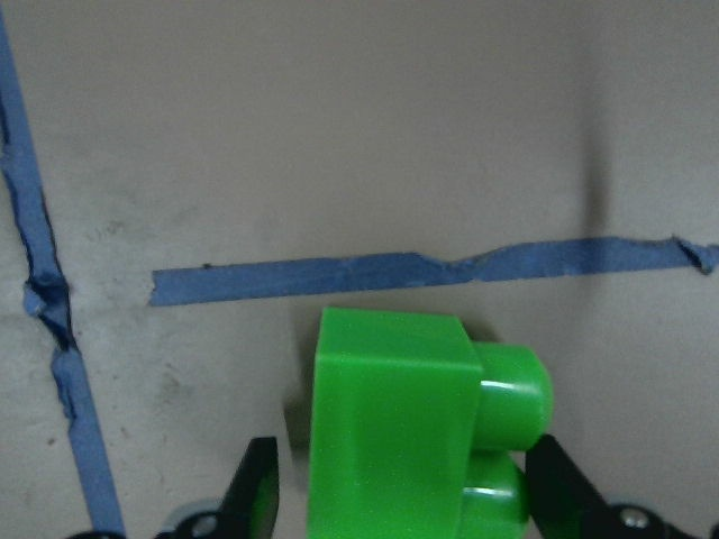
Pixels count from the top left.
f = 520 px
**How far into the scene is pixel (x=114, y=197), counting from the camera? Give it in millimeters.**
137 millimeters

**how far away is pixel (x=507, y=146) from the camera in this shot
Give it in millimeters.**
134 millimeters

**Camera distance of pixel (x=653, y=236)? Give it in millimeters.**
141 millimeters

